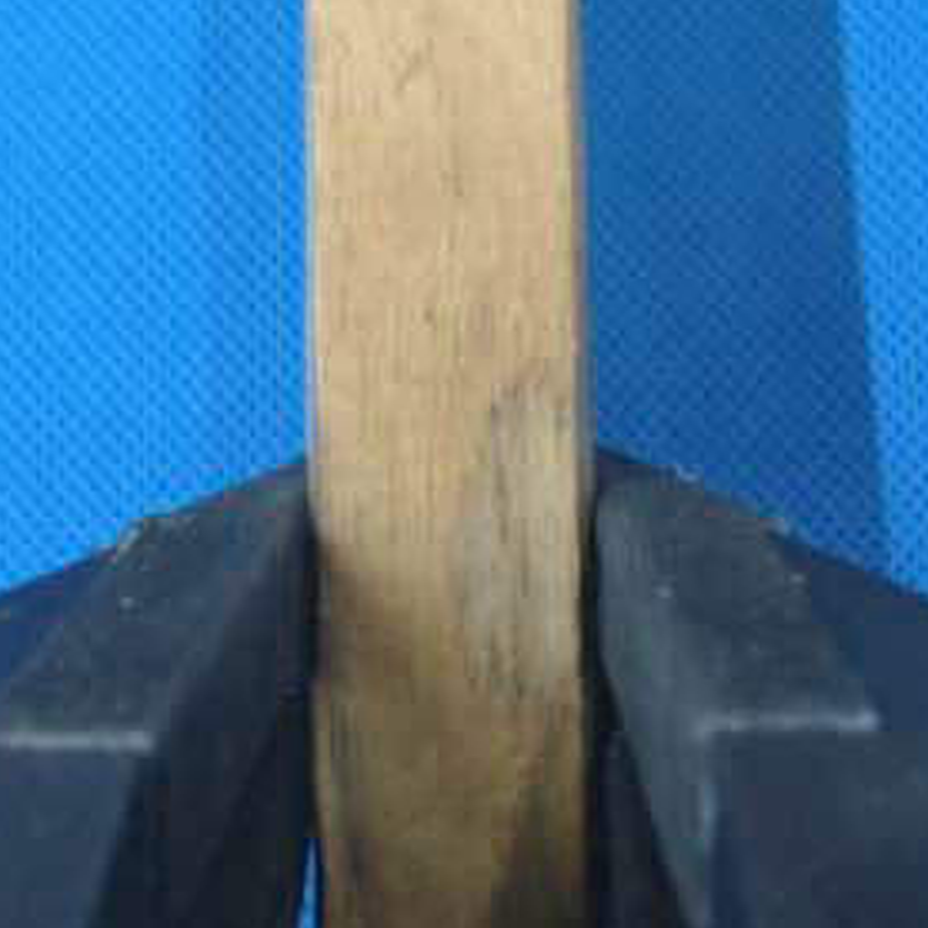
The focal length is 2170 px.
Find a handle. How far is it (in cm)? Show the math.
Position in the image: (442, 158)
Edges: (309, 326), (582, 320)
Size in the image = √((582 − 309)² + (326 − 320)²) = 273 px
Real size ≈ 1.7 cm
Distance from the camera = focal length × real size / size in the image = 2170 × 1.7 / 273 = 13.5 cm
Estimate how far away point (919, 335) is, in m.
0.175
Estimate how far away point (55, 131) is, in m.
0.180
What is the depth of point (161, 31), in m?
0.181
